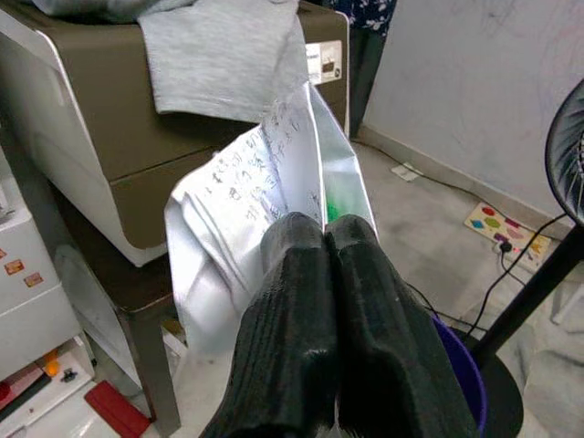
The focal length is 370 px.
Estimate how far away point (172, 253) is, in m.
0.120
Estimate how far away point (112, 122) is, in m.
0.301
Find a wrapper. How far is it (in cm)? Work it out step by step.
Pixel: (260, 192)
Edge pixels: (172, 287), (352, 148)
Size in the image = sqrt((352 - 172)**2 + (287 - 148)**2) = 227 px
Physical size ~ 7.8 cm
Depth = focal length * physical size / size in the image = 370 * 7.8 / 227 = 12.7 cm
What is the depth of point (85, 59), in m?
0.273
